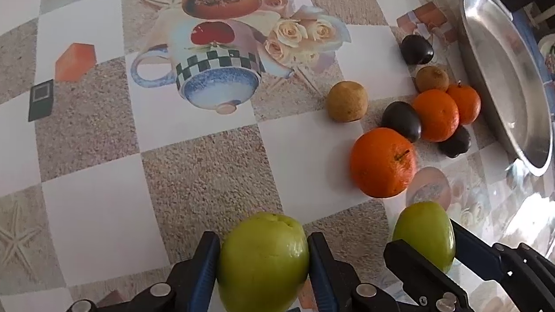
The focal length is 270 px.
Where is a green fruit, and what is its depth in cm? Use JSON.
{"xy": [263, 264], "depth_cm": 9.8}
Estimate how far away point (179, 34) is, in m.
0.147
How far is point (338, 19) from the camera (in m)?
0.174
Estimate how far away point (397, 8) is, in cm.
19.0
